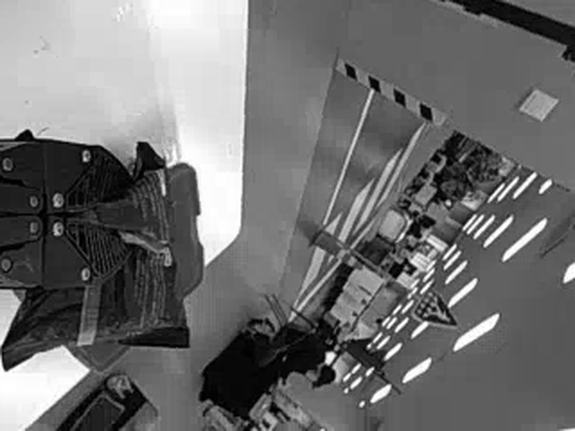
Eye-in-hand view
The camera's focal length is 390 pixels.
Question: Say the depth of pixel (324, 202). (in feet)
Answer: 15.3 ft

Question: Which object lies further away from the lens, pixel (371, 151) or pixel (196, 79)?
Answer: pixel (371, 151)

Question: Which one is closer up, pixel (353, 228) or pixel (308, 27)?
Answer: pixel (308, 27)

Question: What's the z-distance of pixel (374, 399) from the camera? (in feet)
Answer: 25.3 ft

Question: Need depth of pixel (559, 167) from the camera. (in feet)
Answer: 7.1 ft

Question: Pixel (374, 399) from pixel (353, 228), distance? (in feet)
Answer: 11.2 ft

